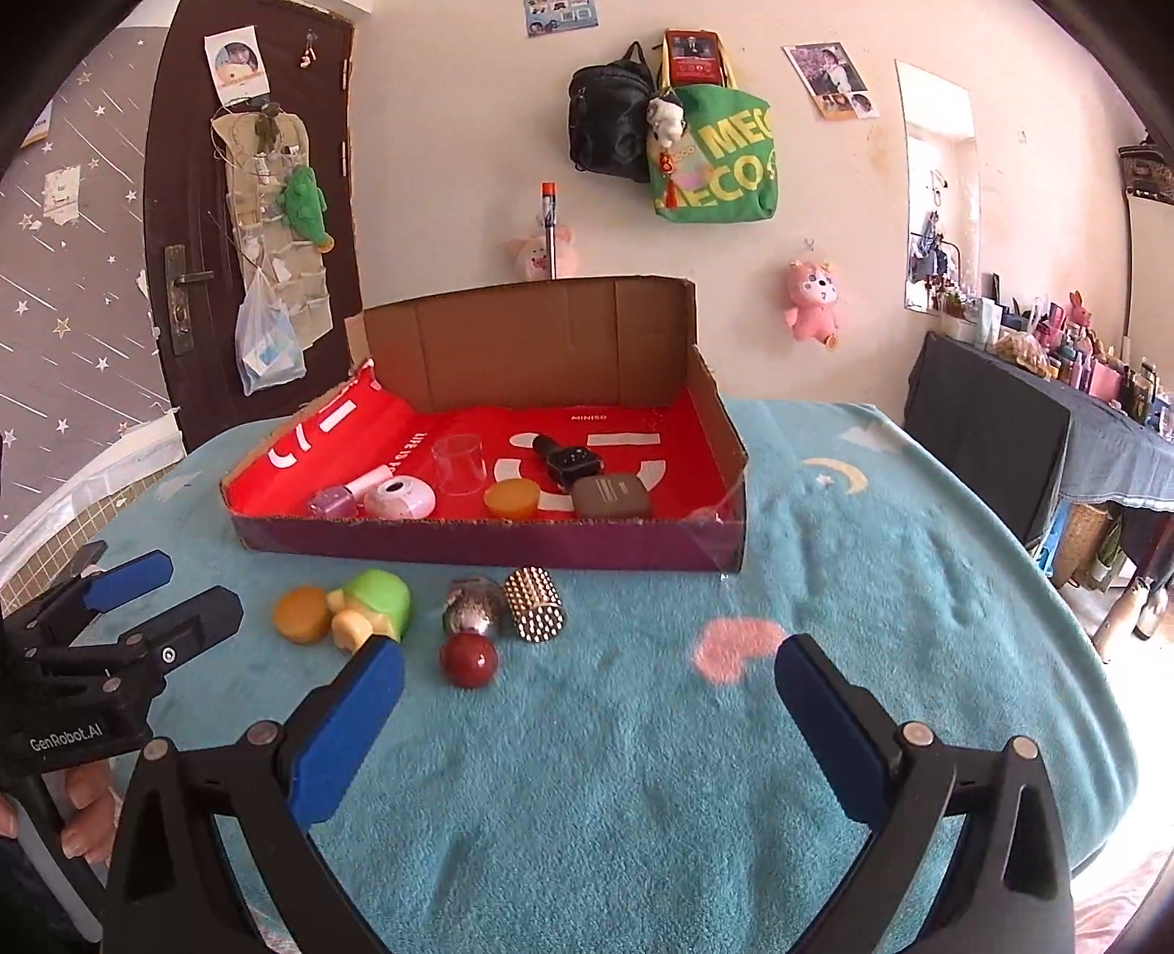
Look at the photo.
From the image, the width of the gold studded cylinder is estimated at 0.024 m.
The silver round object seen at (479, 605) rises 0.025 m from the bed.
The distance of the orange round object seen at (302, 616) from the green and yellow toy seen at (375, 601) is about 0.055 m.
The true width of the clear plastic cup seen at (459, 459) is 0.035 m.
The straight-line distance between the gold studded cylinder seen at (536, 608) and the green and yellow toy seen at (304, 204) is 1.250 m.
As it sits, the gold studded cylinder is 0.023 m tall.
